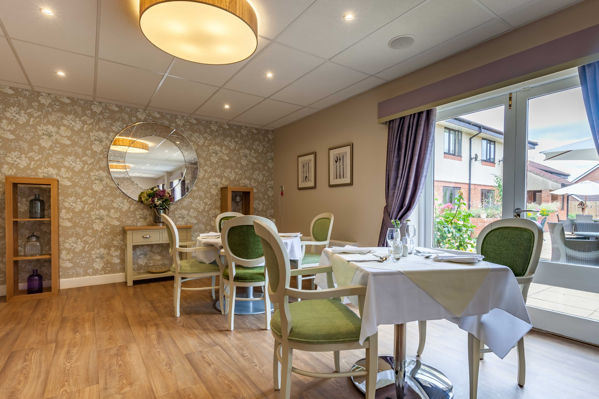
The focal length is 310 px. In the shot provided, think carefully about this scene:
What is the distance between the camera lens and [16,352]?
7.64 feet

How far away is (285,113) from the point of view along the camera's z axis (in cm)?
491

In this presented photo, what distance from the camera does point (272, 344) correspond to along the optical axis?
249 cm

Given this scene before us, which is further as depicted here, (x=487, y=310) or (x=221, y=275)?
(x=221, y=275)

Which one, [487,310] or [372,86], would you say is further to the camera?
[372,86]

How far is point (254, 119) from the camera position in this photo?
17.2 ft

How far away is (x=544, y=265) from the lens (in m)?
2.62

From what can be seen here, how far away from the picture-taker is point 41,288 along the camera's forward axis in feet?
12.7

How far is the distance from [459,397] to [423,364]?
374mm

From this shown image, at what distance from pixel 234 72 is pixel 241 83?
309 millimetres

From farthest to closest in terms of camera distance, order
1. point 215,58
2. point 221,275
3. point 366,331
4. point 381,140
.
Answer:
point 381,140 → point 221,275 → point 215,58 → point 366,331

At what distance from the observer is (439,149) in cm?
351

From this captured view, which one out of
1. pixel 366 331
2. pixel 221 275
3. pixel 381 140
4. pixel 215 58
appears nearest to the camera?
pixel 366 331

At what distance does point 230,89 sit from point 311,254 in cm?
232

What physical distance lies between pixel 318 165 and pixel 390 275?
3.51 meters

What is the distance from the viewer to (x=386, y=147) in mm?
3684

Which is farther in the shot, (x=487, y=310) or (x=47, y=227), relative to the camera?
(x=47, y=227)

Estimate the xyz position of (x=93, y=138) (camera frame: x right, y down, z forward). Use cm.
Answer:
(-289, -86, 436)

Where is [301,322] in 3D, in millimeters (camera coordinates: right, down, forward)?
(8, 637, 1609)

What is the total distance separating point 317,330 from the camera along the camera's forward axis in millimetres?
1529

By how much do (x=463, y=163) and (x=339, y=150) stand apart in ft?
5.40

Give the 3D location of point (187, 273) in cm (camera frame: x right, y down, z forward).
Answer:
(-111, 74, 309)

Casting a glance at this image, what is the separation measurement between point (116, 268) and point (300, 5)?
13.9ft
